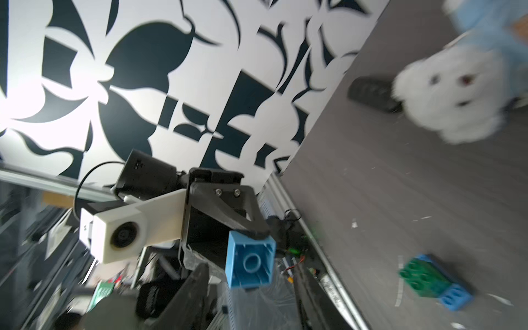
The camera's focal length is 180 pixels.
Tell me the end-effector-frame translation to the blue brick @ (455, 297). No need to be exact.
271 mm to the right, 171 mm down and 90 mm forward from the fingertips.

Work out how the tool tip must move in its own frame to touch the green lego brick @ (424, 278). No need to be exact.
Roughly 224 mm to the right, 145 mm down and 96 mm forward.

